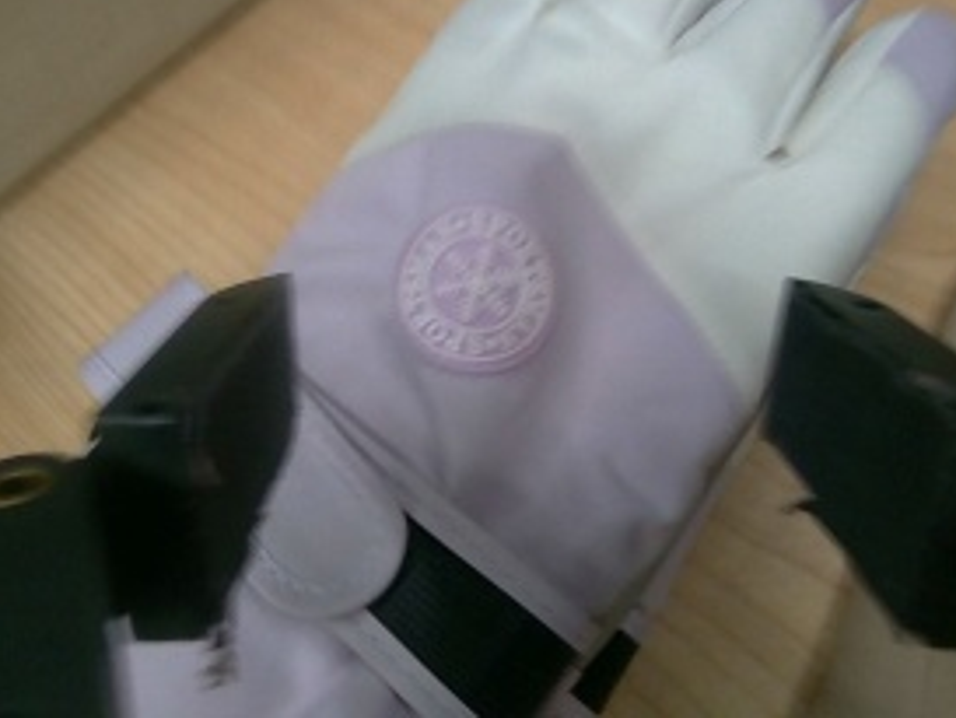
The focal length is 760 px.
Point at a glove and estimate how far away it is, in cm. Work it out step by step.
Pixel: (621, 162)
Edges: (318, 206), (727, 456)
Apparent size = sqrt((727 - 318)**2 + (456 - 206)**2) = 479 px
Actual size ~ 9.0 cm
Depth = focal length * actual size / apparent size = 760 * 9.0 / 479 = 14.3 cm
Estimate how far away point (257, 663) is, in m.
0.116
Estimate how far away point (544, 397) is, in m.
0.125
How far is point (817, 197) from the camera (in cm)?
13.5
